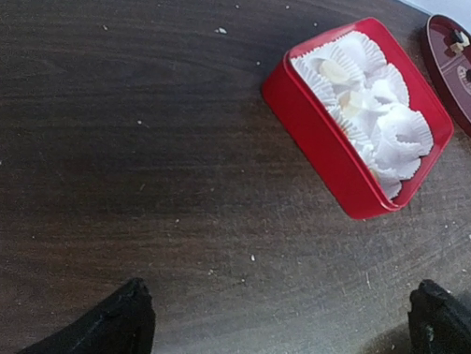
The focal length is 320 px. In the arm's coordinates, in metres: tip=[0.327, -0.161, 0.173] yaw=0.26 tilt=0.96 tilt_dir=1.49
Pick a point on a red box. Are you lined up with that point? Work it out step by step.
Red box: pixel (301, 112)
Where the gripper would land if lowered straight down: (192, 287)
Gap right in the image ≈ 0.078 m
Gap up in the image ≈ 0.157 m
Image right, in the arm's axes = (cos(yaw), sin(yaw)) = (cos(0.26), sin(0.26)) = (0.966, 0.257)
Image up, in the arm's axes = (-sin(yaw), cos(yaw)) = (-0.257, 0.966)
Move = gap right × image right + gap up × image up = 0.078 × (0.966, 0.257) + 0.157 × (-0.257, 0.966) = (0.035, 0.172) m
New position = tip + move = (0.327, -0.161) + (0.035, 0.172) = (0.362, 0.011) m
Length of the move = √(0.035² + 0.172²) = 0.176 m
Lined up (within 0.02 m)? 0.176 ≥ 0.02, so no
